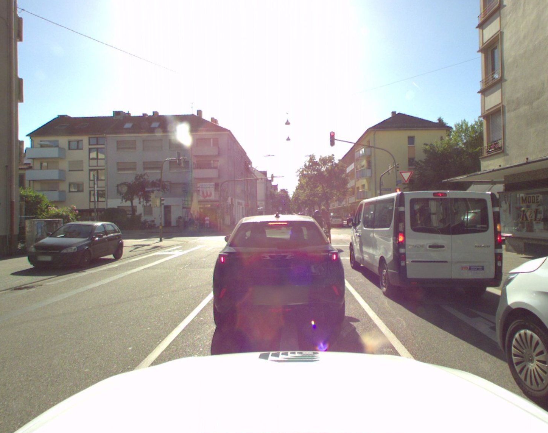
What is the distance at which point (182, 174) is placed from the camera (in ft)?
156

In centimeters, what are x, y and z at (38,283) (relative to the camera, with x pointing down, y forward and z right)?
(161, 914, -574)

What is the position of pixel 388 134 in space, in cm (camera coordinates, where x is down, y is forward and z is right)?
(-1028, 4637, 1469)

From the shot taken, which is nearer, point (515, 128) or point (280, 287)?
point (280, 287)

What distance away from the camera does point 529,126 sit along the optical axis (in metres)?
12.2

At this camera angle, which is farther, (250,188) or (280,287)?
(250,188)

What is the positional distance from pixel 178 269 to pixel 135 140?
137 ft

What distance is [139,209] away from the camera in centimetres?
4789

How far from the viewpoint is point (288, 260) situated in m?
4.66

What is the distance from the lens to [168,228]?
43.1 m

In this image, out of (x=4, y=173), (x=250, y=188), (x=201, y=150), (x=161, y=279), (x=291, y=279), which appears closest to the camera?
(x=291, y=279)

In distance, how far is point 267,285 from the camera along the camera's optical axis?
15.0 ft

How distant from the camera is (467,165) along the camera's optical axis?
3723cm

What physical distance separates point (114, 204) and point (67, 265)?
3937 cm

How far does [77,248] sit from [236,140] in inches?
1669

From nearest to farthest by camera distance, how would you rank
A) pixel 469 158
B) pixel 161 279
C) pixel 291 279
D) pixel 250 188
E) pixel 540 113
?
pixel 291 279
pixel 161 279
pixel 540 113
pixel 469 158
pixel 250 188

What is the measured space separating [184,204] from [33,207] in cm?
2982

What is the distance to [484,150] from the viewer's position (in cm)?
1510

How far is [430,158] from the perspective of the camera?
39.3 metres

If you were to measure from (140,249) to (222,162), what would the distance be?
3062cm

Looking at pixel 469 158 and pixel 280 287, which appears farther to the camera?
pixel 469 158

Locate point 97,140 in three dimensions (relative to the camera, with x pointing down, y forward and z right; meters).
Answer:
(-10.25, 51.04, -24.12)

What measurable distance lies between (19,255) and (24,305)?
1022cm
